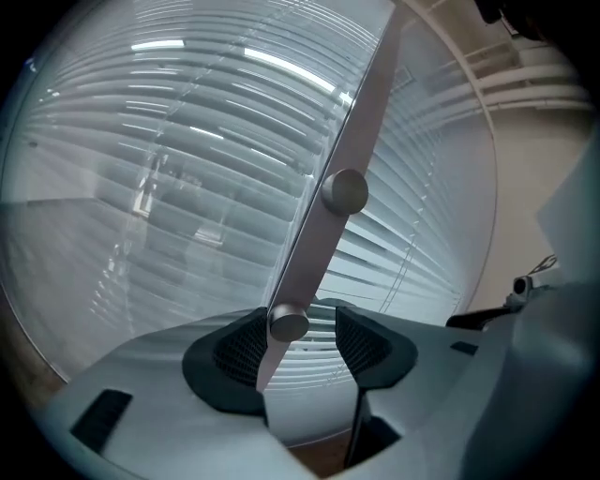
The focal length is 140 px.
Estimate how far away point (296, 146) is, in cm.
12.1
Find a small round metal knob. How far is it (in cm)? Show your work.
Position in the image: (344, 190)
Endpoints: (336, 173), (355, 213)
Size in the image = √((355 - 336)² + (213 - 173)²) = 44 px
Actual size ≈ 3.1 cm
Depth = focal length · actual size / size in the image = 140 · 3.1 / 44 = 9.9 cm
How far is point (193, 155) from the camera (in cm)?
9.6
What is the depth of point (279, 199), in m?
0.126
